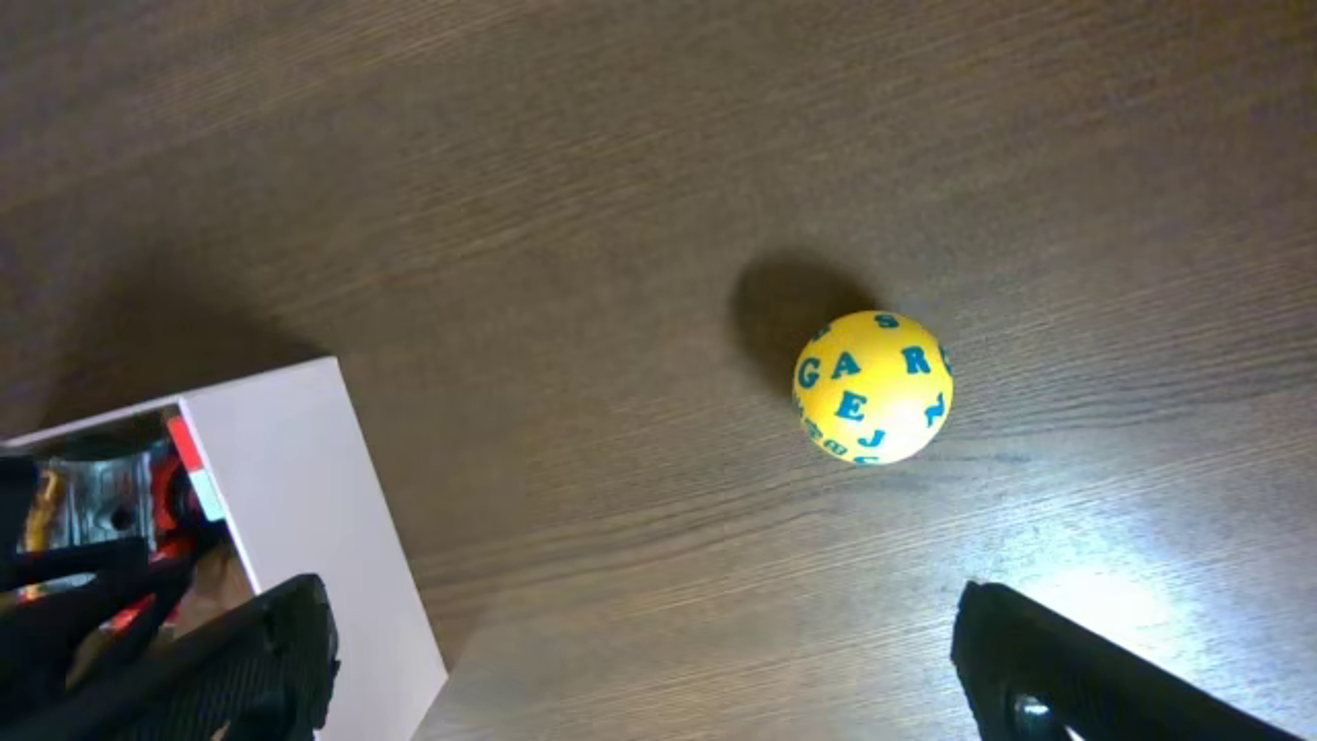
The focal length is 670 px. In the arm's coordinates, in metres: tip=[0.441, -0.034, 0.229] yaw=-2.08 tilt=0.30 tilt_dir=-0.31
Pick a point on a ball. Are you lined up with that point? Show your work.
Ball: pixel (871, 398)
Going straight down, the gripper lands at: (684, 376)
Offset right in the picture ≈ 0.074 m
Offset up in the picture ≈ 0.002 m
Picture right, in the arm's axes = (cos(yaw), sin(yaw)) = (cos(-2.08), sin(-2.08)) = (-0.487, -0.873)
Picture up, in the arm's axes = (-sin(yaw), cos(yaw)) = (0.873, -0.487)
Move = offset right × picture right + offset up × picture up = 0.074 × (-0.487, -0.873) + 0.002 × (0.873, -0.487) = (-0.034, -0.066) m
Target = tip + move = (0.441, -0.034) + (-0.034, -0.066) = (0.407, -0.100) m
Distance to move = √((-0.034)² + (-0.066)²) = 0.074 m
Lined up (within 0.02 m)? 0.074 ≥ 0.02, so no
